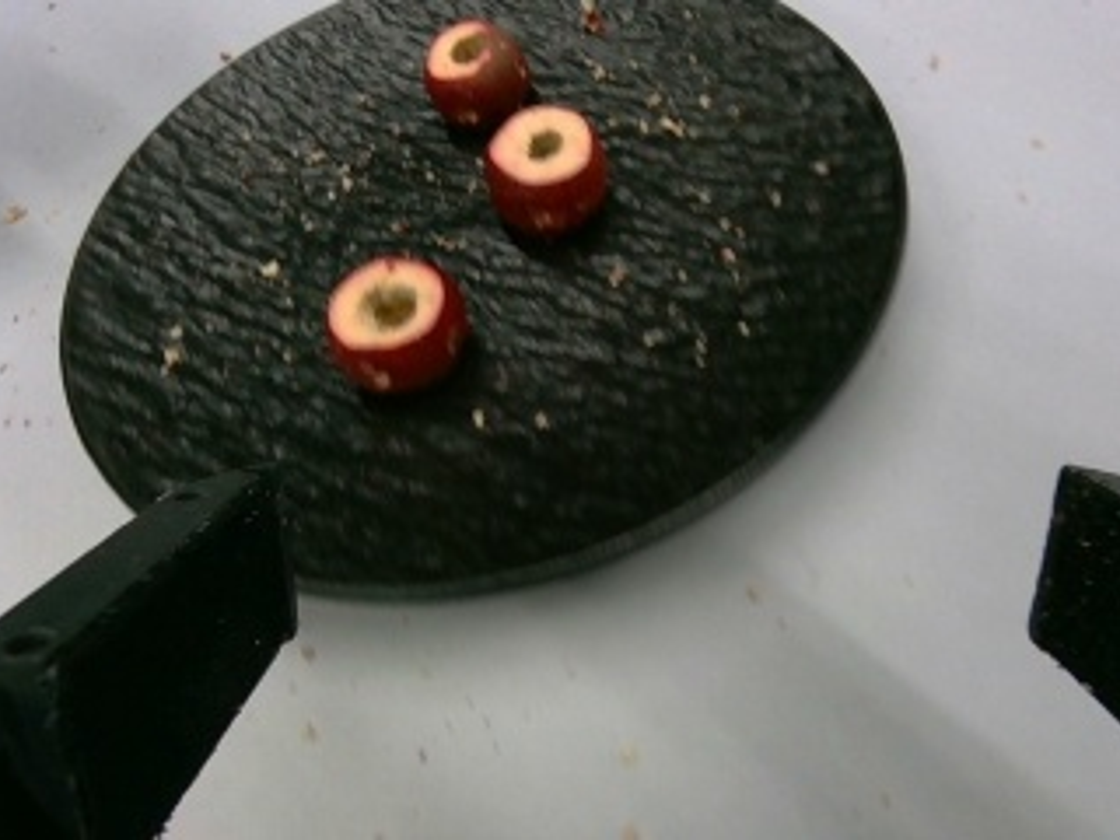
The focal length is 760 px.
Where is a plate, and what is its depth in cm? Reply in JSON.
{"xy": [726, 330], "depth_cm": 16.8}
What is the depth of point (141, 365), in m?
0.183
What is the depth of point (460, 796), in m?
0.141
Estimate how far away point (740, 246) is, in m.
0.180
